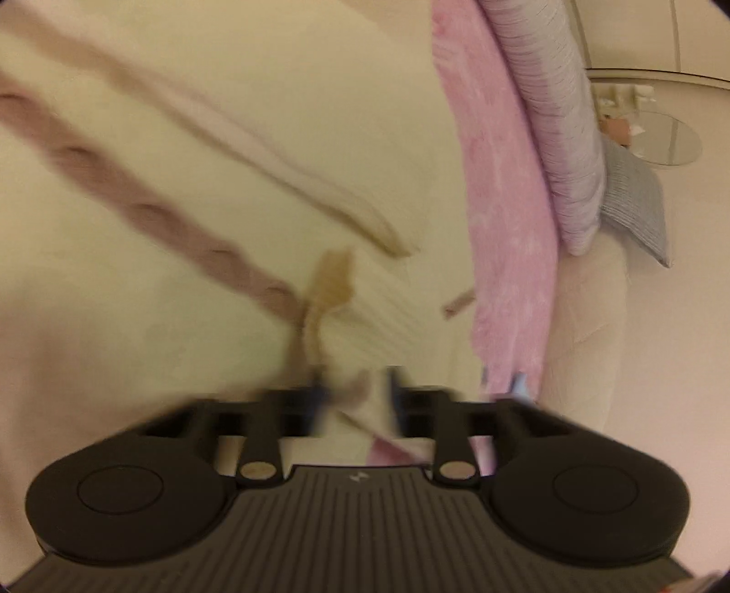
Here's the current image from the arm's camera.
Question: How much distance separates the camera from the point at column 138, row 199 (centimetres)?
Answer: roughly 9.2 centimetres

Question: depth check: the point at column 471, row 127 vs the point at column 165, row 122, which is farther
Answer: the point at column 471, row 127

Question: Please report the distance between the lens and the point at column 439, row 13. Give it in centimetres.
Answer: roughly 27.4 centimetres

Question: How far away from the viewer does the point at column 617, row 475 sit (centimetres)?
Answer: roughly 4.7 centimetres

Question: What distance separates the point at column 165, row 122 from the point at column 138, row 199 (centimetres)?
Answer: roughly 2.9 centimetres

Question: Find the distance between the point at column 103, row 358 and the camera. Give it in centimetres.
Answer: roughly 8.5 centimetres

Question: Check: the point at column 233, row 345 nearer than 20 centimetres to camera? True or false?
Answer: true

